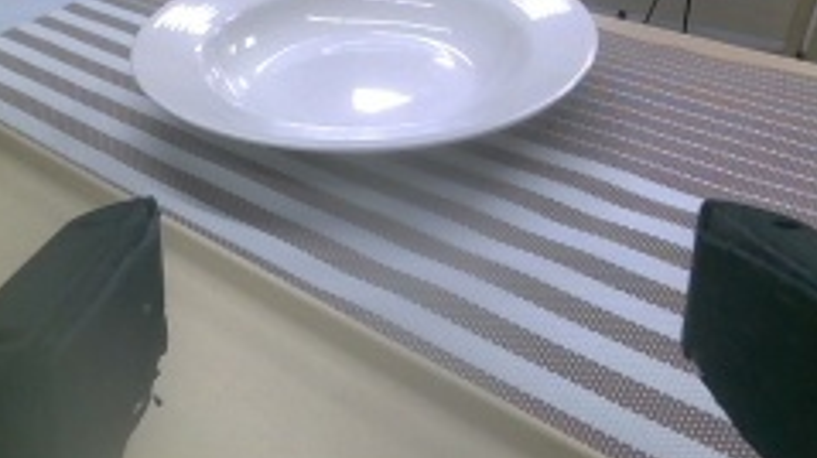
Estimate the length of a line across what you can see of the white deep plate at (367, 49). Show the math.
Physical size ~ 20.1 cm
Opposite edges: (135, 52), (593, 52)
Size in pixels = 593 - 135 = 458 px
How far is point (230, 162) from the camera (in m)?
0.32
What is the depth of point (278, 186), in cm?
30.3
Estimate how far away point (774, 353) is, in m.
0.07
